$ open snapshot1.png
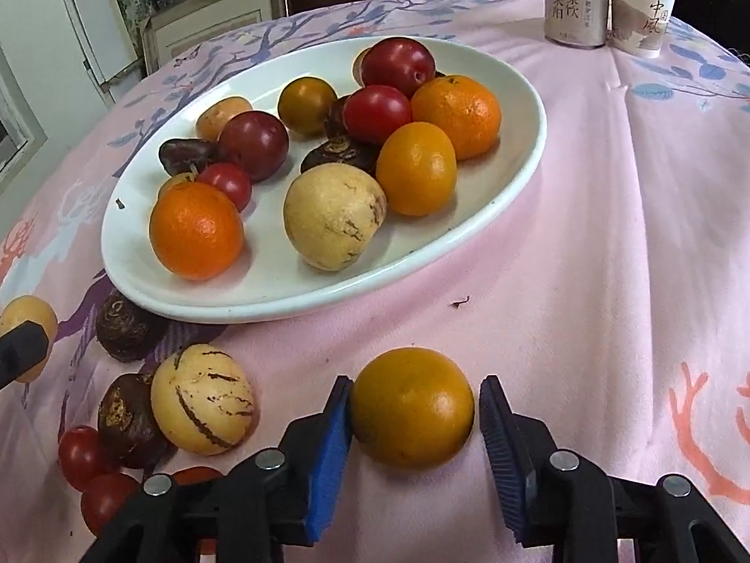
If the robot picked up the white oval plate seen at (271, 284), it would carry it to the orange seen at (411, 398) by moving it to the right in the frame.
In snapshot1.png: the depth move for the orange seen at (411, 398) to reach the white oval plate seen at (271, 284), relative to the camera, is farther
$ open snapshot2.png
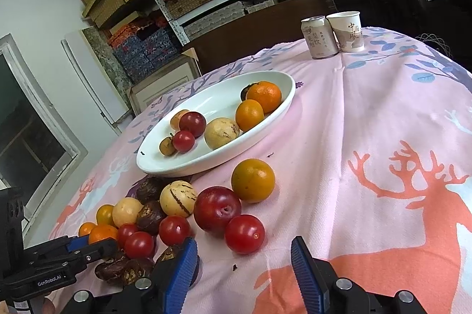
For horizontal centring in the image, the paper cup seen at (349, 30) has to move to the left.
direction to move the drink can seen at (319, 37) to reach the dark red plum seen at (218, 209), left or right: left
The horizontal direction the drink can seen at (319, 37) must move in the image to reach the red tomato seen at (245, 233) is left.
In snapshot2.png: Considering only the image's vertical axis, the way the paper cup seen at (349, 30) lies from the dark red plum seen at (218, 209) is up.
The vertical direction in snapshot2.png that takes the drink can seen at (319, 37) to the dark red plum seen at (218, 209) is down.
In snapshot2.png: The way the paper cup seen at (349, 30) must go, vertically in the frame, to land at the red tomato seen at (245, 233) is down.
